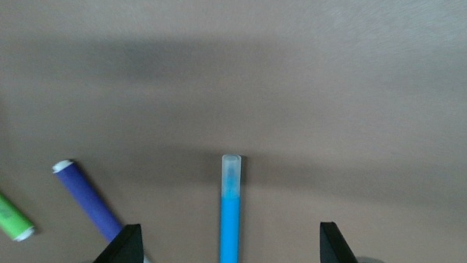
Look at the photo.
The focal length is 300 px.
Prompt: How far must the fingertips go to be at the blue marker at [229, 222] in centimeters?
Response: Approximately 9 cm

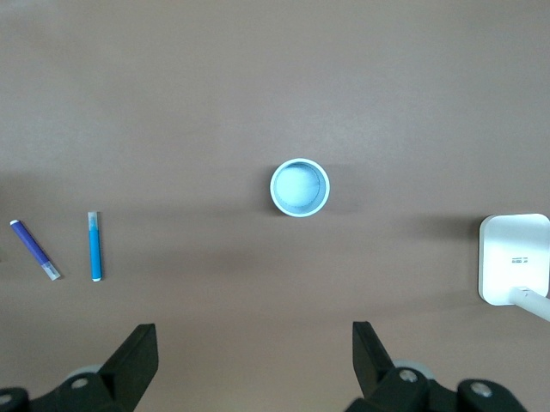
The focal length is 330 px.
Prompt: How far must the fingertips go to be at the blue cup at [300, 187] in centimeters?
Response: Approximately 44 cm

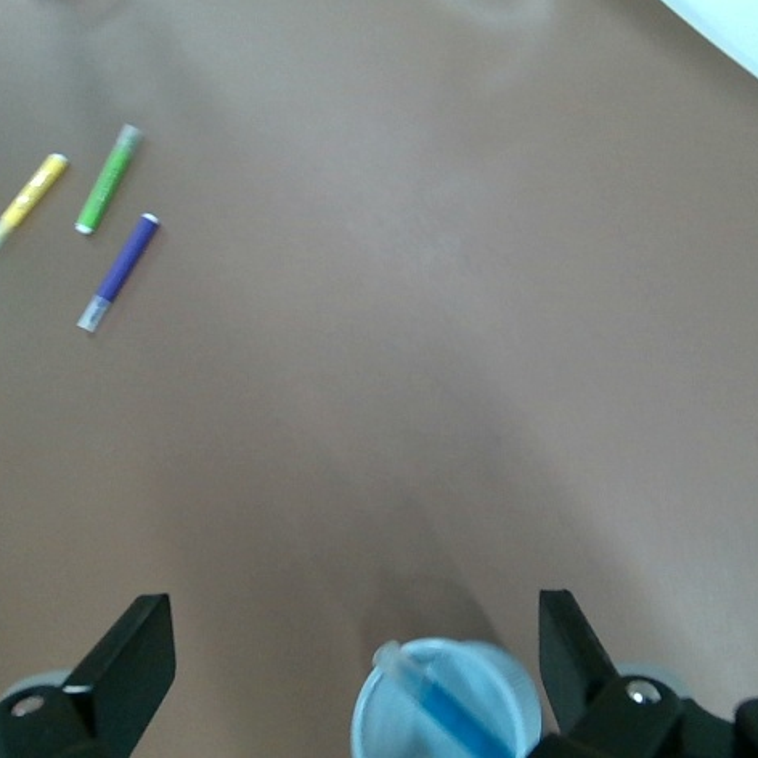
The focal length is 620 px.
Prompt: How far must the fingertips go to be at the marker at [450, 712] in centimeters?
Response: Approximately 22 cm

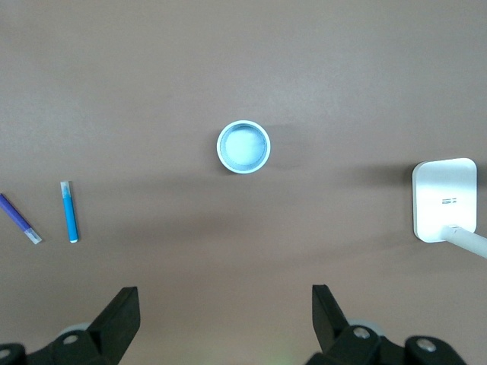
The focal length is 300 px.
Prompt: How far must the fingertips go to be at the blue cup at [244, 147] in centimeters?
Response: Approximately 44 cm

